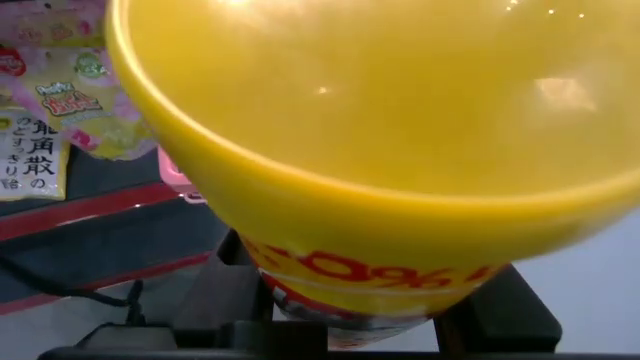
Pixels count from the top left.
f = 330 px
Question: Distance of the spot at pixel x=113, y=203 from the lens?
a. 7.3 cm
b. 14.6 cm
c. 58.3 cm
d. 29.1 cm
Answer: c. 58.3 cm

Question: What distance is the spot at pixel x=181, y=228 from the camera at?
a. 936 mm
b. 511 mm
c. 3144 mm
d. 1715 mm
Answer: a. 936 mm

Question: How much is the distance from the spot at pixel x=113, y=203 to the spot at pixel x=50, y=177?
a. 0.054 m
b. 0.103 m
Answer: b. 0.103 m

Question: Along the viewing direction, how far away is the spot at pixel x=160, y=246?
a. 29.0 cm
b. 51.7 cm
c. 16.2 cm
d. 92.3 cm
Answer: d. 92.3 cm

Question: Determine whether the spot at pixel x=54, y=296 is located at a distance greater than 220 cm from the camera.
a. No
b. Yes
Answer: a. No

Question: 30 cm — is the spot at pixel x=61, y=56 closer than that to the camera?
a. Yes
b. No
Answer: b. No

